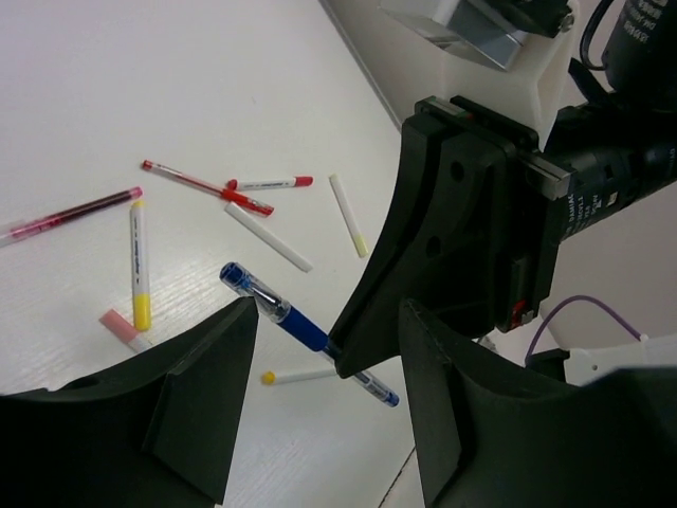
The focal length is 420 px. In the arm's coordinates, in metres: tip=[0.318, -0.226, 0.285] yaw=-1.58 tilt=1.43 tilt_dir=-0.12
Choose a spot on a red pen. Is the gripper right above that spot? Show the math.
Red pen: at (224, 193)
Where the gripper would land: (276, 333)
Offset right in the picture ~ 0.037 m (measured parallel to the ground, though from here the point appears left of the landing spot)
Offset up in the picture ~ 0.229 m
Picture right, in the arm's axes = (cos(yaw), sin(yaw)) = (cos(-1.58), sin(-1.58)) = (-0.009, -1.000)
Picture up, in the arm's axes = (-sin(yaw), cos(yaw)) = (1.000, -0.009)
Move = offset right * picture right + offset up * picture up = 0.037 * (-0.009, -1.000) + 0.229 * (1.000, -0.009) = (0.229, -0.039) m
Target = tip + move = (0.318, -0.226) + (0.229, -0.039) = (0.547, -0.265) m
Length of the move = sqrt(0.229**2 + (-0.039)**2) = 0.232 m
Lined up (within 0.02 m)? 0.232 >= 0.02, so no
